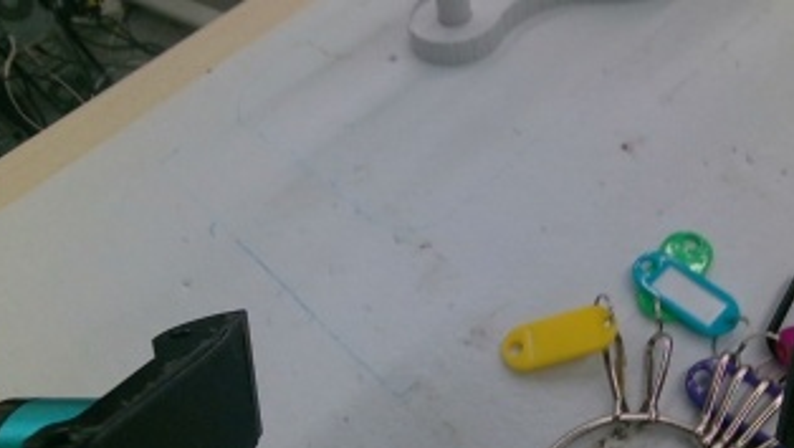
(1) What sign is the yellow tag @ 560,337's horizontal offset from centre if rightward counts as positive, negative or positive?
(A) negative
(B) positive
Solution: (B) positive
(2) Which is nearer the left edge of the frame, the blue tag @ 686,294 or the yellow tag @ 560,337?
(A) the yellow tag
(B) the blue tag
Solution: (A) the yellow tag
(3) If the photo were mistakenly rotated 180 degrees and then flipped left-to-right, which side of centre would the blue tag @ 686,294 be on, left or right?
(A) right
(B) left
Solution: (A) right
